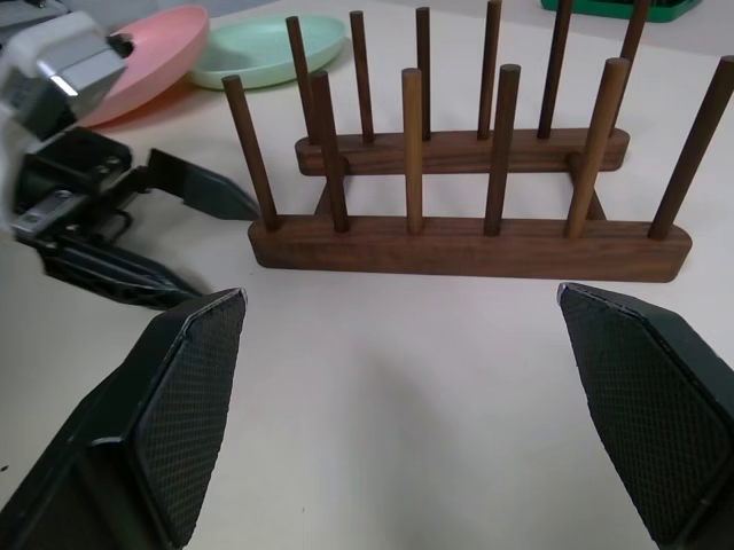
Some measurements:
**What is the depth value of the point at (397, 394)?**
roughly 18.3 cm

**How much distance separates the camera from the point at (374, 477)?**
roughly 16.1 cm

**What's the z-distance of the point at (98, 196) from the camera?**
roughly 23.1 cm

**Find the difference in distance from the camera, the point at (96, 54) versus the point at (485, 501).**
roughly 3.7 cm

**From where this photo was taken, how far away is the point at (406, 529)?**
roughly 14.7 cm

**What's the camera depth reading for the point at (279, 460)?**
roughly 17.0 cm

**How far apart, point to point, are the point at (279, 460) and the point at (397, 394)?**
roughly 5.2 cm

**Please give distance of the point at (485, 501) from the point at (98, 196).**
roughly 22.6 cm

